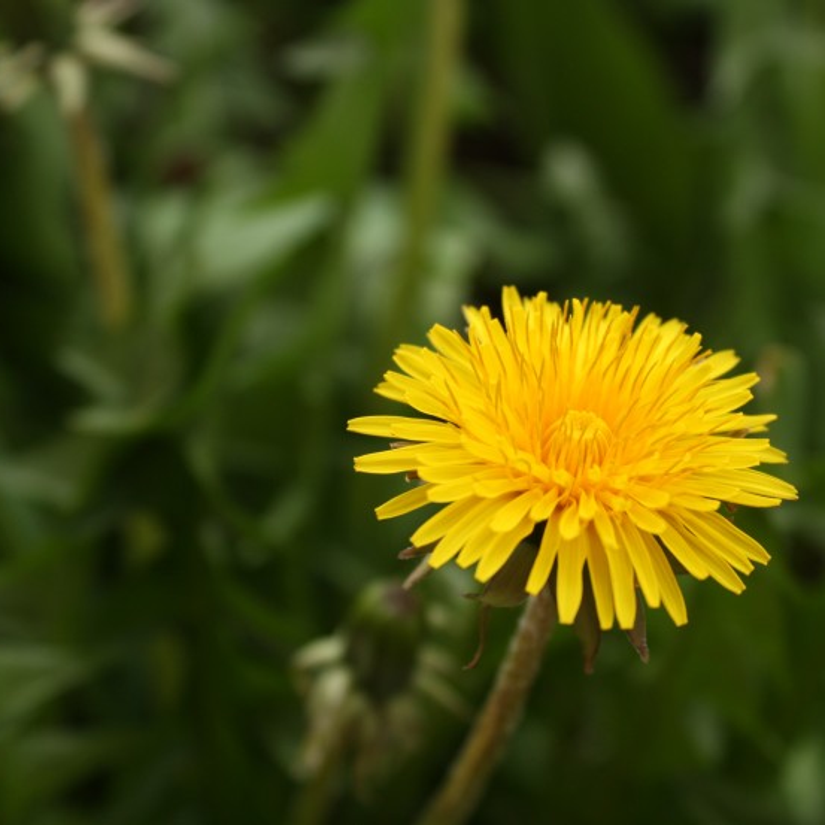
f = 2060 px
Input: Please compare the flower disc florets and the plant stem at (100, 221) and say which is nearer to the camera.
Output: In this photo, of the flower disc florets and the plant stem at (100, 221), the one closer to the camera is the flower disc florets.
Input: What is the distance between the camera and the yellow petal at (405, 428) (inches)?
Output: From the viewpoint of this photo, the yellow petal at (405, 428) is 7.0 inches away.
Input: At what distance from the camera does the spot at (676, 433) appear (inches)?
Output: The distance from the camera to the spot at (676, 433) is 7.1 inches.
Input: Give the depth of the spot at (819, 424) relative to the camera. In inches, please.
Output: The scene depth at the spot at (819, 424) is 13.3 inches.
